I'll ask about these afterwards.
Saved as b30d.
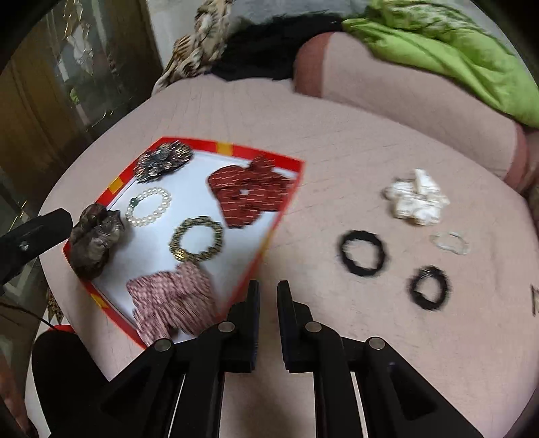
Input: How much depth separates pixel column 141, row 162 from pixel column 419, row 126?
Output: 11.3 centimetres
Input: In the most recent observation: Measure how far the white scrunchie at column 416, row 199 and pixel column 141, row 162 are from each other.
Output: 39.3 centimetres
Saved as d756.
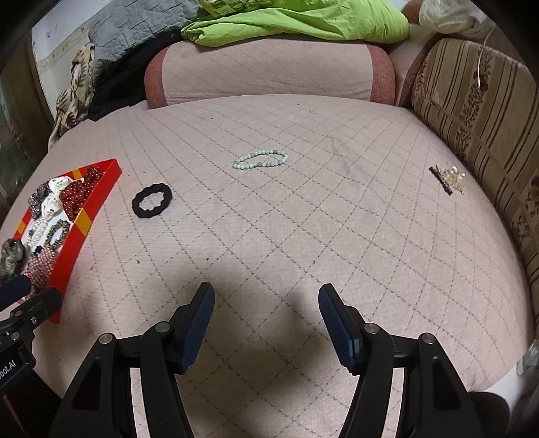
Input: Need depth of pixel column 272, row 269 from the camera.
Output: 17.7 centimetres
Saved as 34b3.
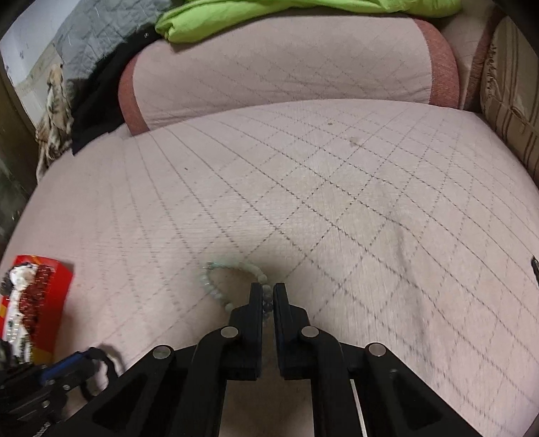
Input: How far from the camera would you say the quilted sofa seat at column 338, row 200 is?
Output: 18.2 centimetres
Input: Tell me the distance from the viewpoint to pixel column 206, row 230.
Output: 18.9 centimetres
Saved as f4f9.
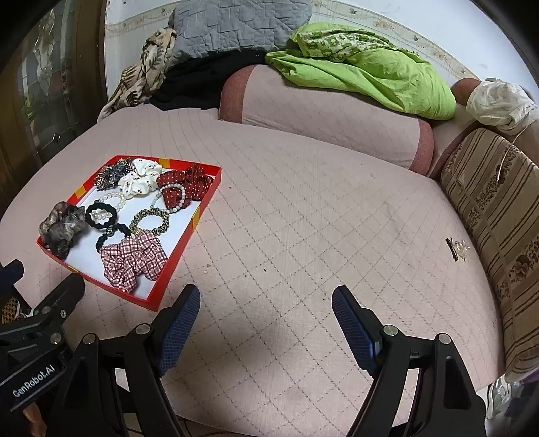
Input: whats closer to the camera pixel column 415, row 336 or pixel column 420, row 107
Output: pixel column 415, row 336
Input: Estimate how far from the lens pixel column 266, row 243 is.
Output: 29.3 centimetres
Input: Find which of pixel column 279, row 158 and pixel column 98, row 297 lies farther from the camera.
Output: pixel column 279, row 158
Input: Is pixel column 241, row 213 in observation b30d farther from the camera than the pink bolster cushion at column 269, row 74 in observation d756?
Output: no
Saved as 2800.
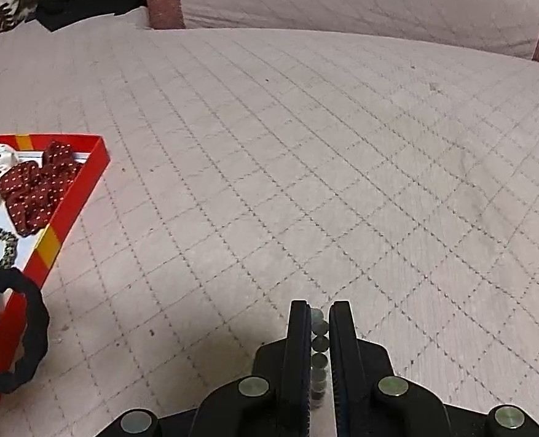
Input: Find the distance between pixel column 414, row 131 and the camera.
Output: 36.1 centimetres
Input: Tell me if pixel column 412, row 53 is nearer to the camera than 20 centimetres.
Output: no
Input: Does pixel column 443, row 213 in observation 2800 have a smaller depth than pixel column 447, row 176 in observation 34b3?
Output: no
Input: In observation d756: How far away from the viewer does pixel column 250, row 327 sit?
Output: 14.7 centimetres
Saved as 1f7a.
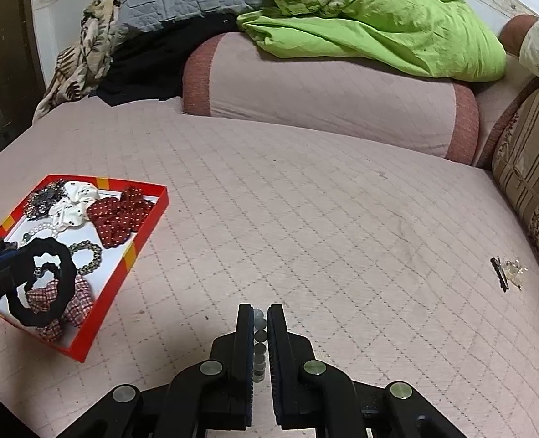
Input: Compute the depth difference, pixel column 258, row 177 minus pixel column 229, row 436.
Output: 27.6 centimetres
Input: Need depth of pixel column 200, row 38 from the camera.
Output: 64.0 centimetres
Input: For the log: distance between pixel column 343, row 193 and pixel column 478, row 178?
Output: 42.1 centimetres
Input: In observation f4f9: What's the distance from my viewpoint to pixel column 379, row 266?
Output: 28.9 centimetres
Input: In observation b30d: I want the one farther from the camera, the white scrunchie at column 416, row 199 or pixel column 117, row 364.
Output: the white scrunchie at column 416, row 199
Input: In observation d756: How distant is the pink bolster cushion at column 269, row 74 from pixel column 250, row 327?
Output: 58.9 centimetres
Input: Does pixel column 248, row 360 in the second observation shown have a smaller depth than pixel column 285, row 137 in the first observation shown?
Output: yes
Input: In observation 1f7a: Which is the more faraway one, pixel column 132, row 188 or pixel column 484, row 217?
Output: pixel column 484, row 217
